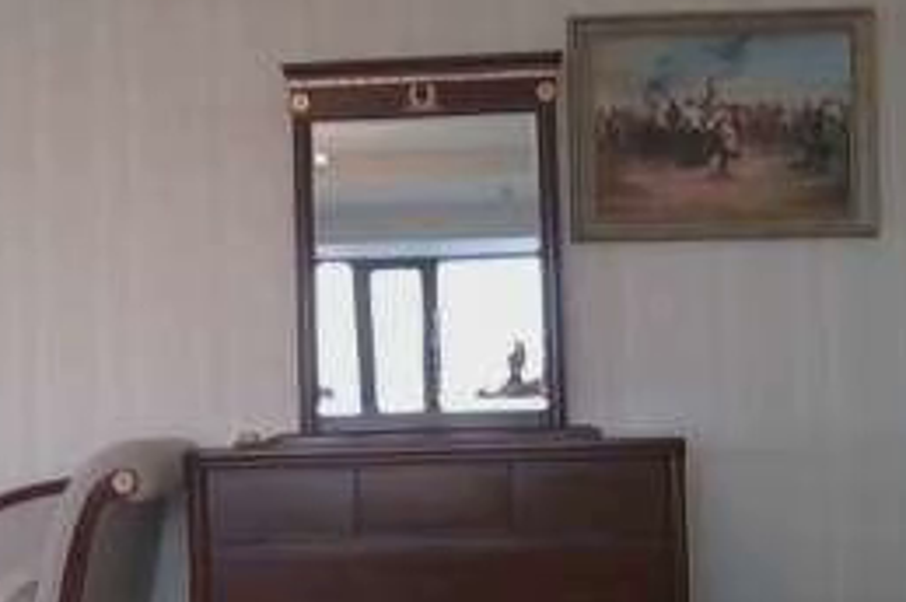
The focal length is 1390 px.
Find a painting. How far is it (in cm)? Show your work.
Location: (715, 120)
Endpoints: (572, 129), (873, 122)
Size in the image = sqrt((873 - 572)^2 + (129 - 122)^2) = 301 px
True size: about 77.1 cm
Depth = focal length * true size / size in the image = 1390 * 77.1 / 301 = 356.0 cm
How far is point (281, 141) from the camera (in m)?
3.604
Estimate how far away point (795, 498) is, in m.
3.502
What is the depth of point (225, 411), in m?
3.581
